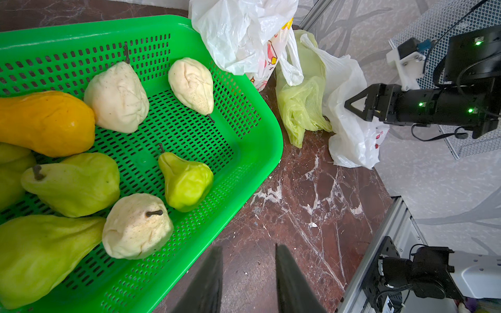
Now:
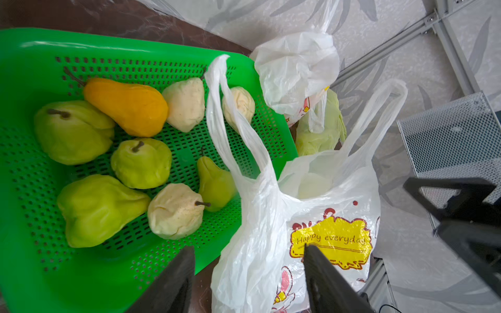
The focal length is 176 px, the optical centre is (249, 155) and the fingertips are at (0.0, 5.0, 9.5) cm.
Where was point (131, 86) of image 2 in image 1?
[23, 98]
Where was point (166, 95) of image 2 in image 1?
[87, 95]
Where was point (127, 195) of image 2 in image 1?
[69, 228]
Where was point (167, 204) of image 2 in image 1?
[115, 225]
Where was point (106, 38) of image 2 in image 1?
out of view
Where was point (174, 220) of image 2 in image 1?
[126, 241]
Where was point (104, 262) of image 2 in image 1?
[74, 303]
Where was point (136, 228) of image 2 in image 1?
[103, 256]
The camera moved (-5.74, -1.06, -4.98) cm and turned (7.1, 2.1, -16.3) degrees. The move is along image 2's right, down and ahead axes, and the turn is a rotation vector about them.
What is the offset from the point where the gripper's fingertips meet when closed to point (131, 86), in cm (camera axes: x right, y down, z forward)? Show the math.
Match in image 1: (23, 98)
Lens distortion: small
With the camera's turn undone = (23, 98) rotated by (-7.1, -2.1, 16.3) degrees = (41, 58)
Disparity in x = 41 - 131 = -90 px
Pixels from centre = 41 - 249 = -208 px
Depth = (focal length · move right - pixels from centre · move ahead) / disparity = (176 · (-5.74) - (-208) · (-4.98)) / (-90) = (-1010.24 - 1035.84) / (-90) = -2046.08 / (-90) = 22.7 cm
Right of the camera ≈ -15.2 cm
Down from the camera ≈ -8.4 cm
From the fingertips = (right, down, depth) - fingertips = (-15.2, -8.4, 22.7) - (0.0, 5.0, 9.5) = (-15.2, -13.4, 13.2) cm
If I closed now, would that point be between the fingertips? no
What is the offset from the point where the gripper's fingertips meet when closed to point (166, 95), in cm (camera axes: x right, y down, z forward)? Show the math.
Match in image 1: (87, 95)
Lens distortion: small
With the camera's turn undone = (87, 95) rotated by (-7.1, -2.1, 16.3) degrees = (103, 74)
Disparity in x = 103 - 166 = -63 px
Pixels from centre = 103 - 249 = -146 px
Depth = (focal length · move right - pixels from centre · move ahead) / disparity = (176 · (-5.74) - (-146) · (-4.98)) / (-63) = (-1010.24 - 727.08) / (-63) = -1737.32 / (-63) = 27.6 cm
Right of the camera ≈ -13.0 cm
Down from the camera ≈ -8.9 cm
From the fingertips = (right, down, depth) - fingertips = (-13.0, -8.9, 27.6) - (0.0, 5.0, 9.5) = (-13.0, -13.9, 18.1) cm
If I closed now, would that point be between the fingertips? no
